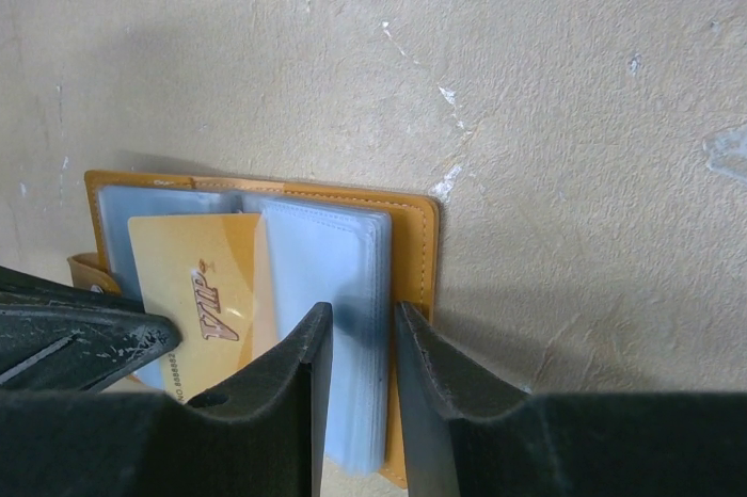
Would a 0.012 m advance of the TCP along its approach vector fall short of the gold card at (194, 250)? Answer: Yes.
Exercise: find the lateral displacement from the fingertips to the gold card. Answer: Left by 0.061 m.
